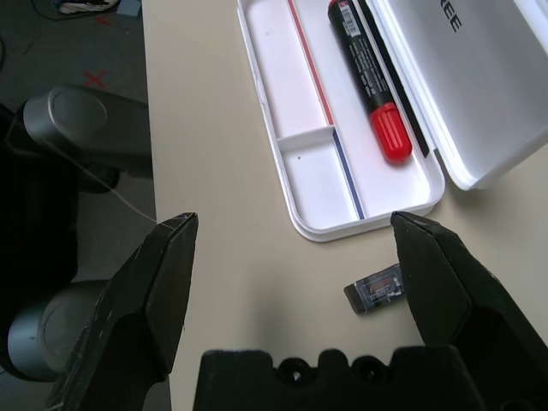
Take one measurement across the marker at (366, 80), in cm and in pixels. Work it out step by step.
True span ≈ 1.7 cm
Edge pixels: (356, 85), (383, 74)
Span in the image = √((383 − 356)² + (85 − 74)²) = 29 px
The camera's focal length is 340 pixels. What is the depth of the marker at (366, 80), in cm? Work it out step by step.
Depth = focal length × true span / span in the image = 340 × 1.7 / 29 = 19.9 cm
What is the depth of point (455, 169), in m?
0.174
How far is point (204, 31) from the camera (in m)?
0.252
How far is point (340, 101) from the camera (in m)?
0.219
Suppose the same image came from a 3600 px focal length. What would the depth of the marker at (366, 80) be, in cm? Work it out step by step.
Depth = focal length × true span / span in the image = 3600 × 1.7 / 29 = 211.0 cm
